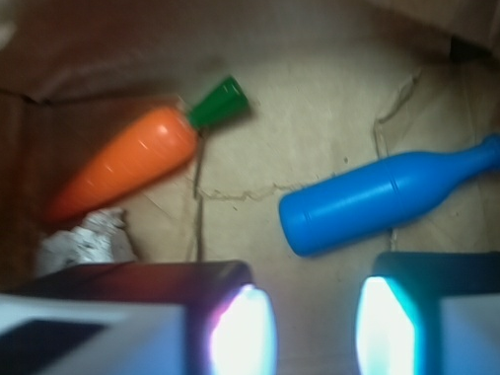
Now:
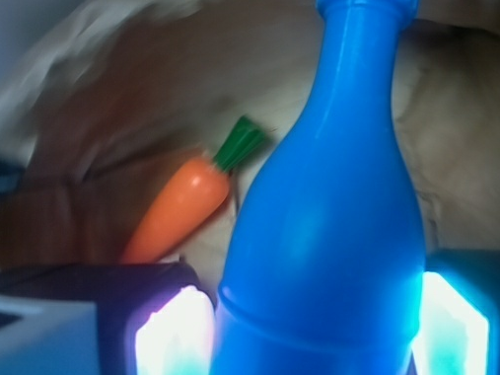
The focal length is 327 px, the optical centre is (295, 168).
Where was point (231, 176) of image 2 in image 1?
[200, 136]
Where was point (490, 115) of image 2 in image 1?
[467, 140]
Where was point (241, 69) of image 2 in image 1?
[239, 33]
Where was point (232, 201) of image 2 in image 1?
[193, 164]
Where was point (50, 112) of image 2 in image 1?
[35, 0]
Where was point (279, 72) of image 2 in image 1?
[276, 47]
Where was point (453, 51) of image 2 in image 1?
[445, 72]
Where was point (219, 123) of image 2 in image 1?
[202, 83]
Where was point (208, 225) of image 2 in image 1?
[163, 184]
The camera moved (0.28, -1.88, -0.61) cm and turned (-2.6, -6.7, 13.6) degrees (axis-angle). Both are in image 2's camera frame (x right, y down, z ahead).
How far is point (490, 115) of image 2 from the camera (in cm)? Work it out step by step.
Match in image 1: (467, 140)
Lens distortion: too large to triangulate
Depth ≈ 16.8 cm
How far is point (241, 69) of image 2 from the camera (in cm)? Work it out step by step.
Match in image 1: (239, 33)
Lens distortion: small
Without the rotation = (239, 33) rotated by (2.6, 6.7, -13.6) degrees = (245, 31)
Shift in y = 31 - 69 = -38 px
Pixels from centre = 31 - 168 = -137 px
Depth = (focal length * move down - pixels from centre * move ahead) / shift = (327 * (-1.88) - (-137) * (-0.61)) / (-38) = (-614.76 - 83.57) / (-38) = -698.33 / (-38) = 18.4 cm
